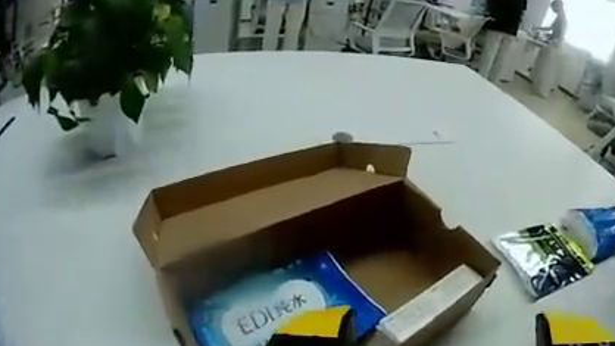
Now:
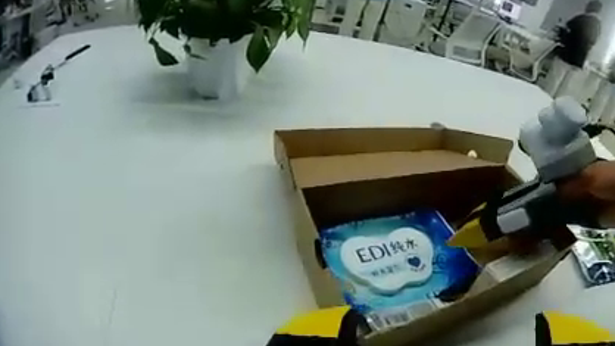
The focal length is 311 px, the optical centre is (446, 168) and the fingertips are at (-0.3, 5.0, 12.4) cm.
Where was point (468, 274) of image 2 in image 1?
[372, 325]
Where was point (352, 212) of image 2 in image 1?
[233, 273]
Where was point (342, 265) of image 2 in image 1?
[224, 341]
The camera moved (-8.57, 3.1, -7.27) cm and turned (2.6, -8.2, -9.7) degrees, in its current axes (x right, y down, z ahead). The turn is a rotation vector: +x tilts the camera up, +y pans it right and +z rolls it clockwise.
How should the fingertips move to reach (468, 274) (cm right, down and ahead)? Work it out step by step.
Match in image 1: (372, 325)
Lens distortion: too large to triangulate
Depth by eye ≈ 34.9 cm
Right of the camera ≈ 2.5 cm
Down from the camera ≈ 12.4 cm
Offset = (right, down, depth) − fingertips = (2.5, 12.4, 34.9) − (-0.3, 5.0, 12.4) = (2.8, 7.4, 22.5) cm
Between the fingers? no
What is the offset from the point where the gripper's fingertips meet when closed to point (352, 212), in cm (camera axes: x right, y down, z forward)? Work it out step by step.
Match in image 1: (233, 273)
Lens distortion: too large to triangulate
Depth by eye ≈ 32.5 cm
Right of the camera ≈ -10.3 cm
Down from the camera ≈ 4.8 cm
Offset = (right, down, depth) − fingertips = (-10.3, 4.8, 32.5) − (-0.3, 5.0, 12.4) = (-10.0, -0.2, 20.1) cm
Between the fingers? no
